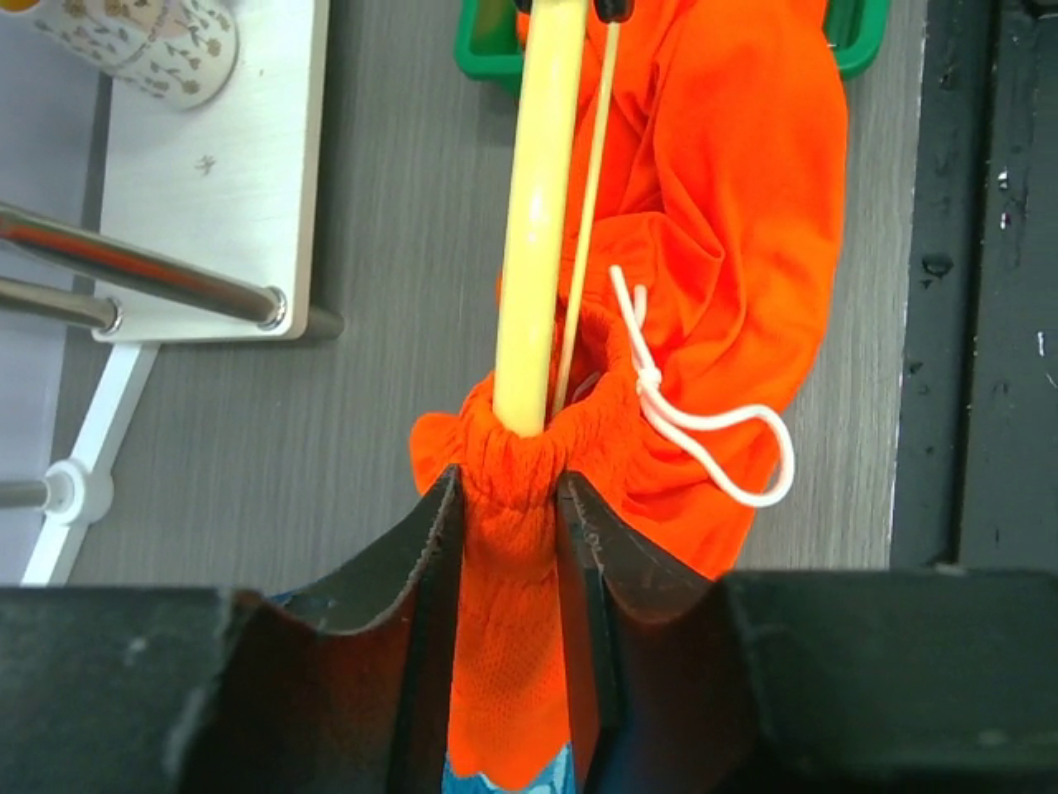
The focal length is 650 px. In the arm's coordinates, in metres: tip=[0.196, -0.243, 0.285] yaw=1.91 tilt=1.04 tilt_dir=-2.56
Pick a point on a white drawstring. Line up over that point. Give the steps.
White drawstring: pixel (667, 420)
Spot straight below the gripper: (515, 480)
Offset right in the image ≈ 0.008 m
Offset up in the image ≈ 0.025 m
Image right, in the arm's axes = (cos(yaw), sin(yaw)) = (cos(1.91), sin(1.91)) = (-0.333, 0.943)
Image up, in the arm's axes = (-sin(yaw), cos(yaw)) = (-0.943, -0.333)
Move = offset right × image right + offset up × image up = 0.008 × (-0.333, 0.943) + 0.025 × (-0.943, -0.333) = (-0.026, -0.001) m
Target = tip + move = (0.196, -0.243) + (-0.026, -0.001) = (0.170, -0.244) m
Distance to move = √((-0.026)² + (-0.001)²) = 0.026 m
Lined up already (within 0.02 m)? 0.026 ≥ 0.02, so no
